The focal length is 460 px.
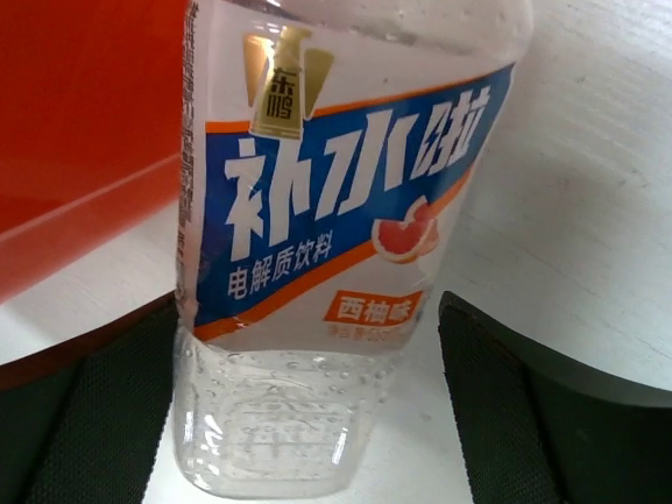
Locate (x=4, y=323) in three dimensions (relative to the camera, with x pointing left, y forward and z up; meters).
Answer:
(0.232, 0.314, -0.050)

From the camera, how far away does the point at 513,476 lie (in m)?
0.089

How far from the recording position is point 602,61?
0.375 feet

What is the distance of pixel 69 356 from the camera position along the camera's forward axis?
8.9 cm

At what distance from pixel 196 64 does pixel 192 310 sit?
55 millimetres

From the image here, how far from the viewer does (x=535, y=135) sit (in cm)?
12.8

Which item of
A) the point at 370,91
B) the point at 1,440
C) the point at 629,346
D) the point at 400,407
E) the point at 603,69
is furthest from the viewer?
the point at 400,407

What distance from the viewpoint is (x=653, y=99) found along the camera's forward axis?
11.3 centimetres

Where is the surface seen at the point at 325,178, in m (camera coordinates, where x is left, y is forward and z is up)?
(0.002, 0.095, 0.015)

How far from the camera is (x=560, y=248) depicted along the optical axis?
0.139 metres

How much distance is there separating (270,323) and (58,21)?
75mm

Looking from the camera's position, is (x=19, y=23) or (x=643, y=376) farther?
(x=643, y=376)

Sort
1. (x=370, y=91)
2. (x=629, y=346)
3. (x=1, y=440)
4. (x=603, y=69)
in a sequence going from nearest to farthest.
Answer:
(x=1, y=440) < (x=370, y=91) < (x=603, y=69) < (x=629, y=346)

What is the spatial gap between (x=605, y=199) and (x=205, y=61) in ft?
0.364

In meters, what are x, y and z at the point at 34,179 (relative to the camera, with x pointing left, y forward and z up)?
(0.066, 0.098, 0.016)

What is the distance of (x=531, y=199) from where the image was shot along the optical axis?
13.6cm

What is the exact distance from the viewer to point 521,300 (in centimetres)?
15.1

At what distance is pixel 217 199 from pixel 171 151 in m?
0.050

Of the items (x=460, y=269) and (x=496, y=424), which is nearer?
(x=496, y=424)

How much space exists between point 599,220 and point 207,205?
0.356 ft

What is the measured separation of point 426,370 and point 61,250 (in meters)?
0.133

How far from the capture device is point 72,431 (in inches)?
3.30
